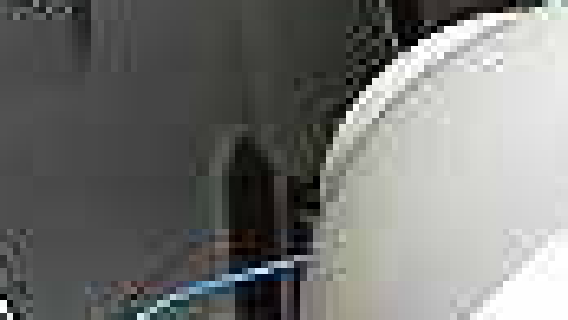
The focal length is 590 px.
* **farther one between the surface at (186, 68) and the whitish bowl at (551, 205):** the surface at (186, 68)
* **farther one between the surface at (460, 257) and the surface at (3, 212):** the surface at (3, 212)
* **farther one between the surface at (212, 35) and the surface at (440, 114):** the surface at (212, 35)
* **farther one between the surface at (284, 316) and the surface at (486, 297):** the surface at (284, 316)
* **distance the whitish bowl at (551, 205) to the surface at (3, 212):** 0.346 m
